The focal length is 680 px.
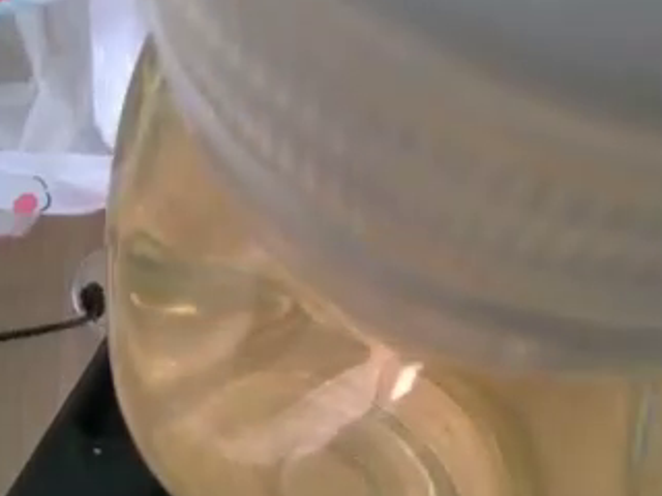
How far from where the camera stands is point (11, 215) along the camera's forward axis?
33.8cm

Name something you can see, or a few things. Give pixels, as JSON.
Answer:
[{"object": "drink bottle", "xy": [454, 410]}]

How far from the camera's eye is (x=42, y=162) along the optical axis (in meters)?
0.35

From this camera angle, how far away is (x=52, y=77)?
16.46 inches

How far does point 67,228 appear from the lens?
40.9cm

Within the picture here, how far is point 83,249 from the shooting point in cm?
41.9

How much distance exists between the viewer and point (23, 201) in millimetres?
340

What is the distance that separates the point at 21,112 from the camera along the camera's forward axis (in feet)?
1.34
